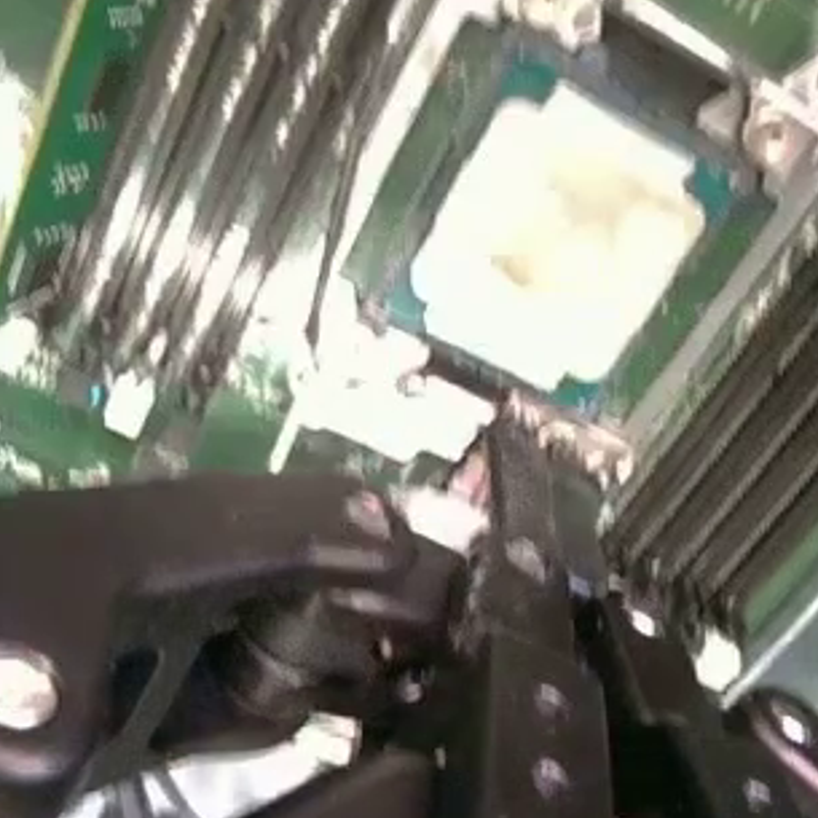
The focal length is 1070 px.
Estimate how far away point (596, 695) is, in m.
0.10
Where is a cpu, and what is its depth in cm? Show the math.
Location: (561, 213)
Edges: (488, 357), (626, 125)
Span in the image = sqrt((626 - 488)**2 + (357 - 125)**2) = 270 px
Actual span ~ 4.8 cm
Depth = focal length * actual span / span in the image = 1070 * 4.8 / 270 = 19.0 cm
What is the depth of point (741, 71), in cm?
18.1
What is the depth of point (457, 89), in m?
0.18
